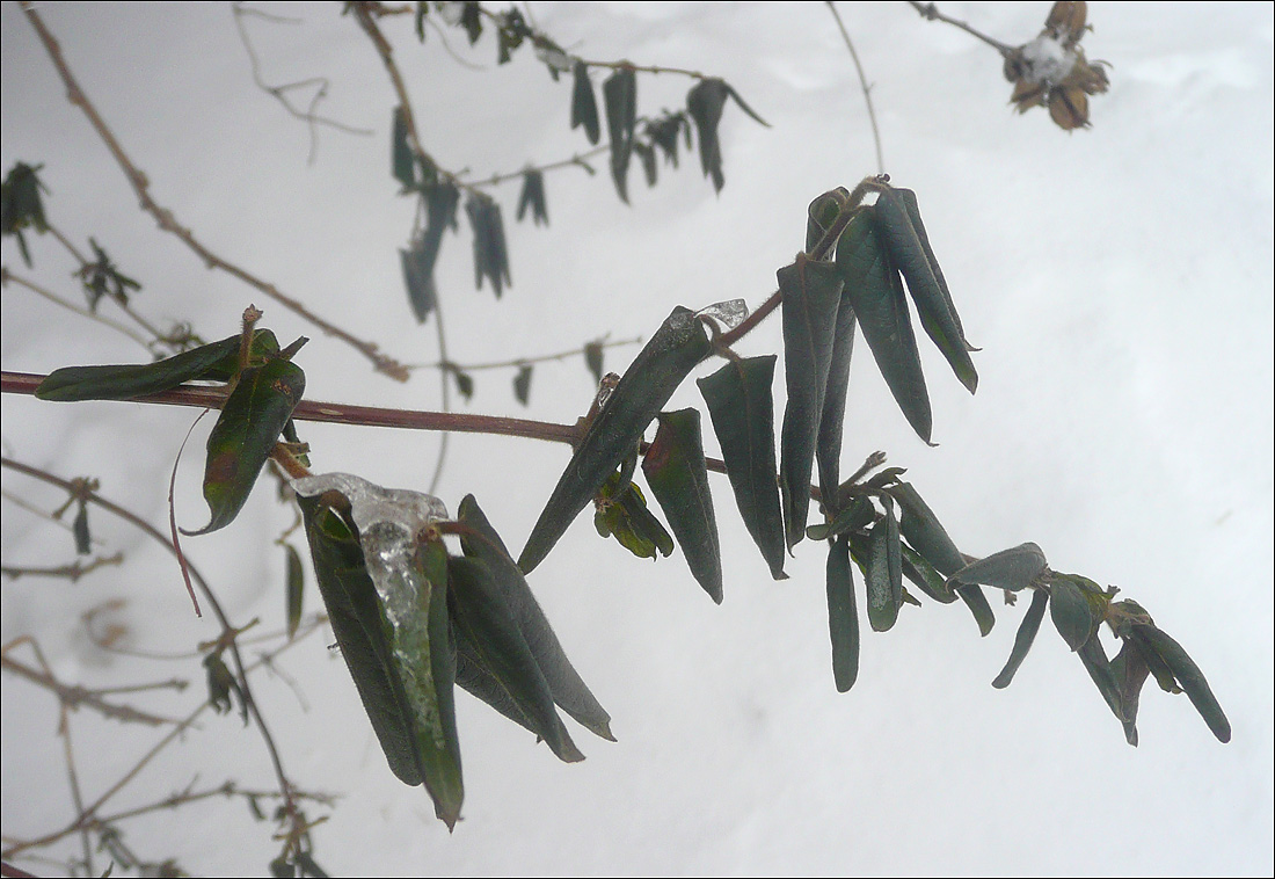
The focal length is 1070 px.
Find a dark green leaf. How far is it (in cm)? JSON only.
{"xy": [804, 377], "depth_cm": 16.4}
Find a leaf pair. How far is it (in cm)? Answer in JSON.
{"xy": [620, 426], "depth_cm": 16.6}
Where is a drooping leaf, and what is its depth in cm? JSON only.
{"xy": [391, 622], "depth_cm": 14.0}
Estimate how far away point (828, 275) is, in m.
0.163
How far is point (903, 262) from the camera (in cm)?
16.3
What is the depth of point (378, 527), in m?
0.147
